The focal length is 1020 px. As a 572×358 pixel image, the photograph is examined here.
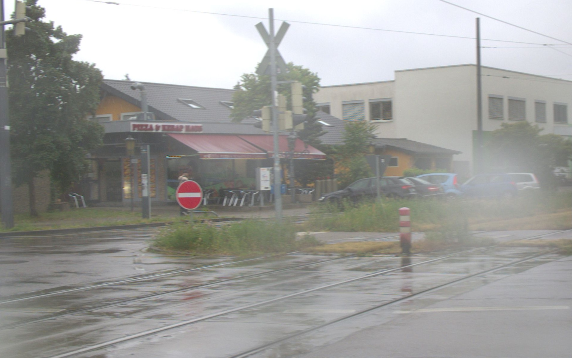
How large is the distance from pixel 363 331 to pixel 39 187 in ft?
121

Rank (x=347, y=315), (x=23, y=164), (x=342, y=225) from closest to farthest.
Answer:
1. (x=347, y=315)
2. (x=342, y=225)
3. (x=23, y=164)

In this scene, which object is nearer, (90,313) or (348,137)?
(90,313)

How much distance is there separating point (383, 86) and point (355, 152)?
2642 centimetres

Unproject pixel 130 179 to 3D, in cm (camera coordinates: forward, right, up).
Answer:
(5729, -859, -20)

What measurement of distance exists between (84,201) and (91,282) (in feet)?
101

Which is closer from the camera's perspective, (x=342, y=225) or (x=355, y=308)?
(x=355, y=308)

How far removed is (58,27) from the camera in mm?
39525

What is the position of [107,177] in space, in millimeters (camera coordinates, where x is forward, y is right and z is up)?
(48345, -8343, -126)

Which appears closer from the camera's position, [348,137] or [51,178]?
[51,178]

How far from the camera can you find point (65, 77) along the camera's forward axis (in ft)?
126

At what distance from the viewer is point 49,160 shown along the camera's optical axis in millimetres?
37931

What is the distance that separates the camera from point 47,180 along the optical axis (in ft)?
147

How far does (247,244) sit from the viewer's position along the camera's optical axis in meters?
19.0

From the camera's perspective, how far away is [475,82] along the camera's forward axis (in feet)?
245

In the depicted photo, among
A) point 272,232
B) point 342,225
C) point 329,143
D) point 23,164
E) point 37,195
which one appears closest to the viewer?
point 272,232

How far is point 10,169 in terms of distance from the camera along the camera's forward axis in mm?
37928

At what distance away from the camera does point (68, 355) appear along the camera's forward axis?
8620 millimetres

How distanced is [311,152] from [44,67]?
16.8m

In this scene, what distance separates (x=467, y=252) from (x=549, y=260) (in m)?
3.39

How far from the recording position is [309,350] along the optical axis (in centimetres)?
862

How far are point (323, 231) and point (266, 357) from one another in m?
16.3

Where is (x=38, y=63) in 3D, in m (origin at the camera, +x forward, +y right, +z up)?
(38.51, -9.25, 4.20)
